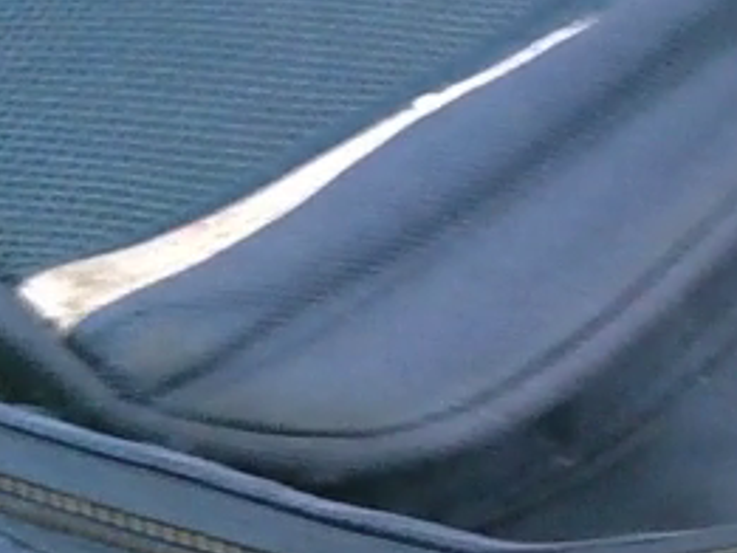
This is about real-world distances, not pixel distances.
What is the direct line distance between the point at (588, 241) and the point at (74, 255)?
It comes to 64 mm.
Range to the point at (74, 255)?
Close to 147 mm.
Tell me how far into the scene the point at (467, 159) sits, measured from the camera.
Estimated at 146 mm.
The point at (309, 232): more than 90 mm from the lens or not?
Yes
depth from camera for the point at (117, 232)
It's roughly 149 mm from the lens.
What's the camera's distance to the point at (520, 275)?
Its depth is about 139 mm.
